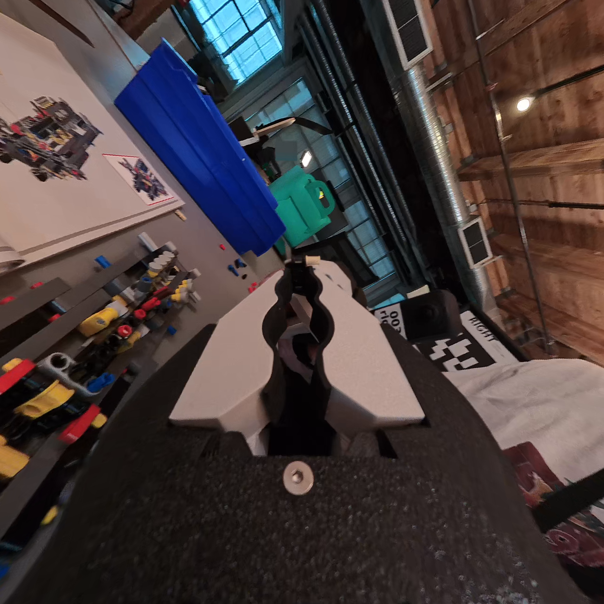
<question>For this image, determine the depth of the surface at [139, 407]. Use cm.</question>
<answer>approximately 6.7 cm</answer>
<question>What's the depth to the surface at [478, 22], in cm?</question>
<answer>approximately 265.3 cm</answer>
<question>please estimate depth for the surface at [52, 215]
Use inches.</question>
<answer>approximately 6.2 in</answer>
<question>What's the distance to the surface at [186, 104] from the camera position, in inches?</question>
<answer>approximately 13.4 in</answer>
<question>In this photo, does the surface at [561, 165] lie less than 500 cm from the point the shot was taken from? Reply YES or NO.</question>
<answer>YES</answer>
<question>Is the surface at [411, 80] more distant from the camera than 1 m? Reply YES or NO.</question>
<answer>YES</answer>
